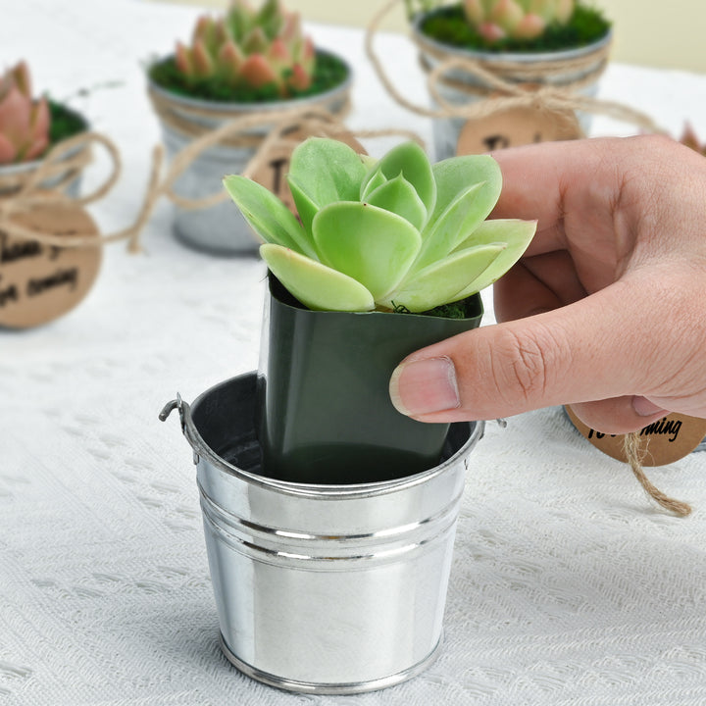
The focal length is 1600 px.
- Hey, how wide's the silver tin bucket at (322, 555)?
- 7.8 cm
- Would the blurred background pot at (226, 159) go between two walls 5 cm apart? True or false?
- false
- how long the blurred background pot at (226, 159) in real life
- 8.9 cm
